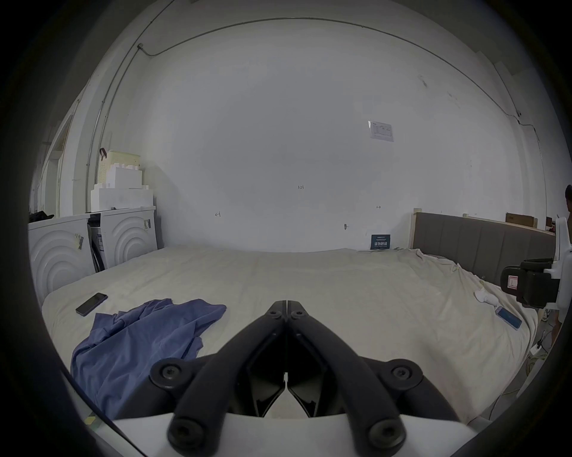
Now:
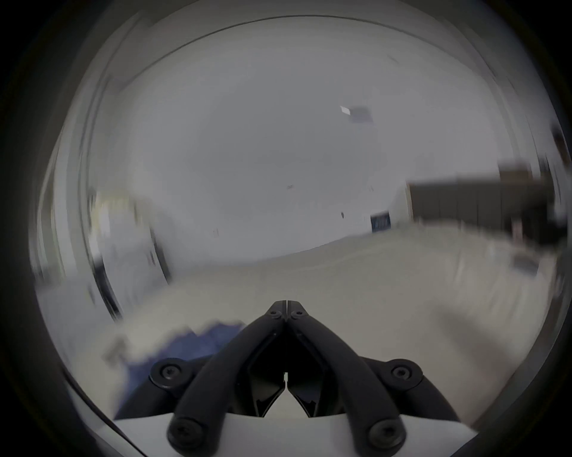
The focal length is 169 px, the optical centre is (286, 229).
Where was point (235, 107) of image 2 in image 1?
[265, 96]
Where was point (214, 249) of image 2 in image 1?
[212, 230]
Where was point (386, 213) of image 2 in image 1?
[387, 235]
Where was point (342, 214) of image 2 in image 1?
[345, 226]
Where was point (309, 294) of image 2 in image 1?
[296, 295]
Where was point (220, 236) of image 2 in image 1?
[221, 219]
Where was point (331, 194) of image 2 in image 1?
[339, 203]
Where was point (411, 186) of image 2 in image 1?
[418, 212]
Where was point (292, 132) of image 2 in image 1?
[315, 134]
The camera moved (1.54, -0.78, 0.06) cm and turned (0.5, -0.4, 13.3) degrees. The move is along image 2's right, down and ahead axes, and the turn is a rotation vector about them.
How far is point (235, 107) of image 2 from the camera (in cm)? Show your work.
In image 1: (265, 96)
Lens distortion: too large to triangulate
Depth by eye ≈ 111.4 cm
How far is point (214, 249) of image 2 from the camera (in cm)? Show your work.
In image 1: (212, 230)
Lens distortion: small
With the camera's turn undone = (212, 230) rotated by (-0.5, 0.4, -13.3) degrees = (216, 248)
Parallax in x = 216 − 214 = 2 px, too small to triangulate
Depth by eye ≈ 129.1 cm
